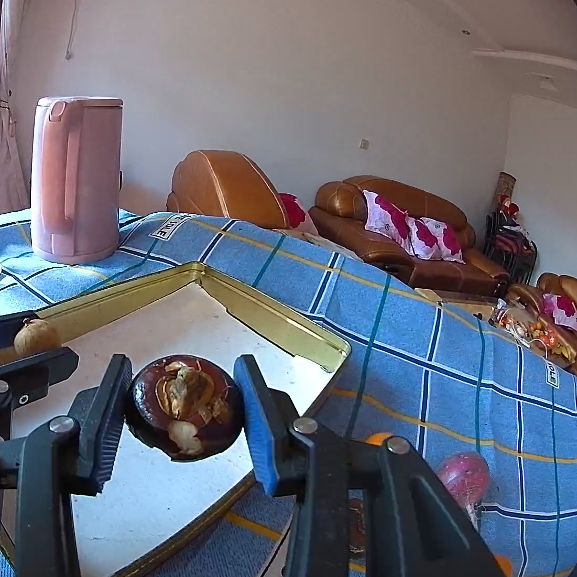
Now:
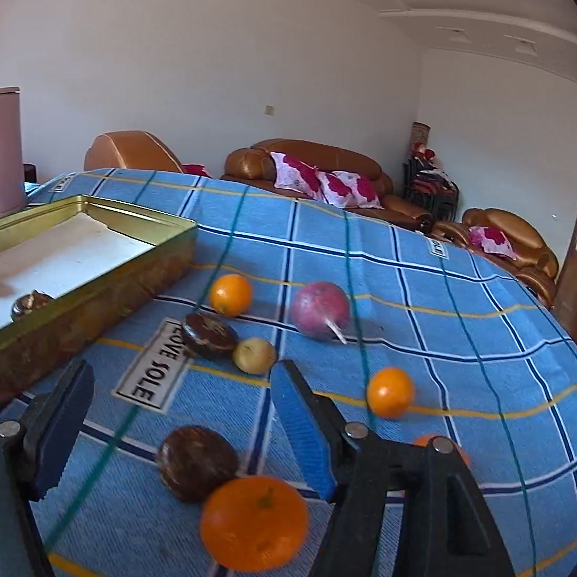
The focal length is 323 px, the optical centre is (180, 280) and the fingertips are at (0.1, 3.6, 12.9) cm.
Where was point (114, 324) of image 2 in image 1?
[245, 491]
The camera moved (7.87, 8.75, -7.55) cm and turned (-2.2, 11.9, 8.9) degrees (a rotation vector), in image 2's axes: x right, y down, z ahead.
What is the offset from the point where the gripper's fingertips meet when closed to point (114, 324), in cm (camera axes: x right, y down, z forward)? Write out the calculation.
Match in image 1: (245, 491)
Lens distortion: too large to triangulate
Estimated depth ≈ 25.7 cm
Right of the camera ≈ -5.4 cm
Down from the camera ≈ 3.6 cm
From the fingertips = (right, down, depth) - fingertips = (-5.4, 3.6, 25.7) - (0.1, 3.6, 12.9) = (-5.5, 0.0, 12.8) cm
Is that point where the fingertips would close? no
